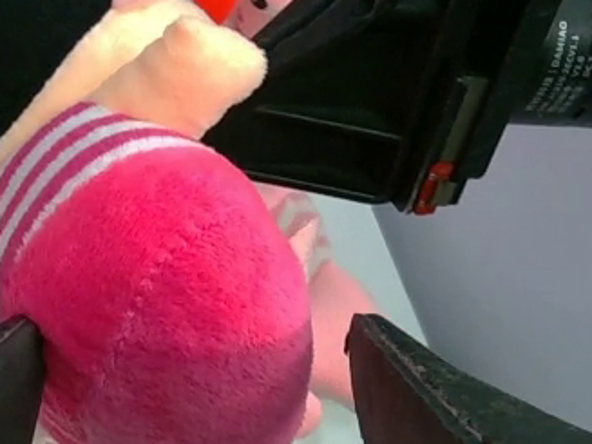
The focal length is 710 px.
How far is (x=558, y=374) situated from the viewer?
0.721 metres

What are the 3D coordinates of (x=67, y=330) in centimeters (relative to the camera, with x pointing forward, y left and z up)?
(13.6, 4.5, -2.1)

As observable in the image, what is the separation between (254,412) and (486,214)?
2.077ft

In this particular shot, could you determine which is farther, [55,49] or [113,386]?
[55,49]

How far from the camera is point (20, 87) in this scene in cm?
17.5

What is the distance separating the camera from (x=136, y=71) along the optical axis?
6.34 inches

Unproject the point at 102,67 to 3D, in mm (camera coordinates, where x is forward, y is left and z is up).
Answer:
(179, 50, 39)

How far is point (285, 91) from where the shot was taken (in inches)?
8.71

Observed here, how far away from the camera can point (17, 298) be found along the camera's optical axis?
14.3 cm

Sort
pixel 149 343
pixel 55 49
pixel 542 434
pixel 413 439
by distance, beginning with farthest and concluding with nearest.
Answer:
pixel 55 49 → pixel 149 343 → pixel 413 439 → pixel 542 434

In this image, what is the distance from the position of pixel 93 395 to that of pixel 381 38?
139 millimetres

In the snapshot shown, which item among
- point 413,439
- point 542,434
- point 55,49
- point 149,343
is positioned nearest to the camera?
point 542,434

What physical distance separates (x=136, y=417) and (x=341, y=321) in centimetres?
39.2

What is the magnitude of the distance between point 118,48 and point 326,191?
0.086m

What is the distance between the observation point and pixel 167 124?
6.36 inches

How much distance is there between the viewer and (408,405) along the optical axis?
0.112 metres

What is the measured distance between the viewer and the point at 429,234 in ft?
2.551

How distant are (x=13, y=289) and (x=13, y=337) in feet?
0.062

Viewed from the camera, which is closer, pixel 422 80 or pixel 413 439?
pixel 413 439

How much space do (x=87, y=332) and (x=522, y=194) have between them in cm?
63.9

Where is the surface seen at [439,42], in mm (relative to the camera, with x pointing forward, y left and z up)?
(213, -41, 52)

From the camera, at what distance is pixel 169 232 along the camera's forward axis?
0.437 ft

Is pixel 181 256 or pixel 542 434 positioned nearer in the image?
pixel 542 434
